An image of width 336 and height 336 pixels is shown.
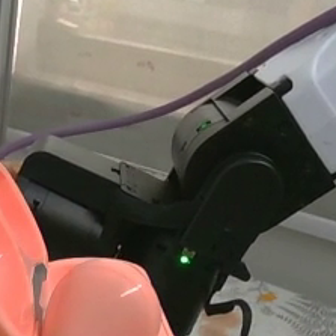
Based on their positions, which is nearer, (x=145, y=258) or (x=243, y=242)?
(x=243, y=242)

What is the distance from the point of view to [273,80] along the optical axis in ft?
0.96

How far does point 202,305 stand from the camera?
0.32 meters

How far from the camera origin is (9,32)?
0.91 metres

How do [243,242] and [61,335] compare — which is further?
[243,242]

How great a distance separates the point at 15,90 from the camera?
99.9 centimetres

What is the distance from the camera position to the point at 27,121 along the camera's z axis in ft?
3.29

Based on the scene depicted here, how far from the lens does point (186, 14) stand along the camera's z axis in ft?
2.82

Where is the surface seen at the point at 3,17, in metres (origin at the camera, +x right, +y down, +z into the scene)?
(-0.252, -0.231, 0.898)

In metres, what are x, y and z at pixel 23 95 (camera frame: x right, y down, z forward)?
(-0.246, -0.123, 0.993)

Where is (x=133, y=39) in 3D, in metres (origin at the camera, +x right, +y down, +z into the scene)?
(-0.054, -0.190, 0.899)

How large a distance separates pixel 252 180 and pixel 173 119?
0.62m

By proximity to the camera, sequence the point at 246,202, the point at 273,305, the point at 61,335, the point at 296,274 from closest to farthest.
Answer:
the point at 61,335 < the point at 246,202 < the point at 273,305 < the point at 296,274

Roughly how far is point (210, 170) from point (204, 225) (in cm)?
2.6

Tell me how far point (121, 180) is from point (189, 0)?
23.58 inches

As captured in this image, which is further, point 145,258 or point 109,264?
point 145,258

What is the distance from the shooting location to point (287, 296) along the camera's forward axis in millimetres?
728

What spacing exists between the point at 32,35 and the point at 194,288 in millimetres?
751

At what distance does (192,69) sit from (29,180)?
60.4cm

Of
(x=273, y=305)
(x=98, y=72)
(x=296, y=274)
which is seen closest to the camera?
(x=273, y=305)

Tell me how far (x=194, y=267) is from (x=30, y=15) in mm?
756

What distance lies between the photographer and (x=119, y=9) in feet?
2.94

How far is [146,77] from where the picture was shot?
2.958ft
